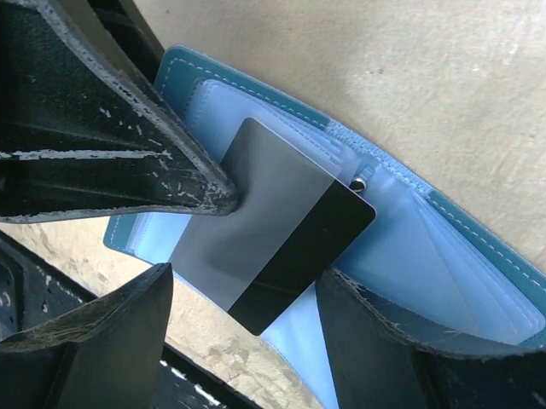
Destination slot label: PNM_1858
> How far away from the viewer does the surface at (479, 213) sit?
Roughly 4.8 inches.
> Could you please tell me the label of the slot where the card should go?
The card should go in the slot labelled PNM_1858.
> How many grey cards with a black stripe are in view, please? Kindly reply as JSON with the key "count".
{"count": 1}
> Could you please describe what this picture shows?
A grey card with a black stripe lies on an open teal and light blue wallet on a beige speckled surface, with black gripper parts around it.
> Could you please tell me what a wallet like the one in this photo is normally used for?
It is normally used for carrying cards and money.
